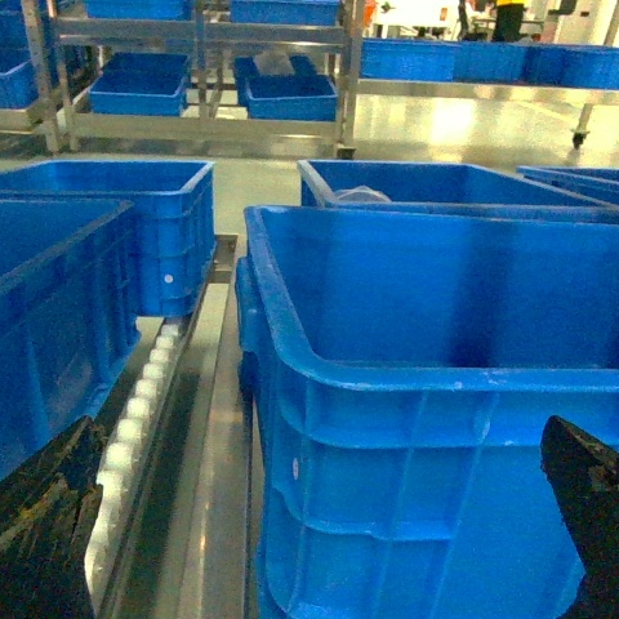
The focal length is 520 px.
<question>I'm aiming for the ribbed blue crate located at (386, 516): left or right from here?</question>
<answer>right</answer>
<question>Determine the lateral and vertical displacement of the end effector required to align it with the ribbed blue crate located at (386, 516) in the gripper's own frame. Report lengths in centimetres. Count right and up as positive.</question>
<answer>3.7, -11.4</answer>
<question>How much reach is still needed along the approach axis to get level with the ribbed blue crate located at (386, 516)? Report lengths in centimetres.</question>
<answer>7.3</answer>
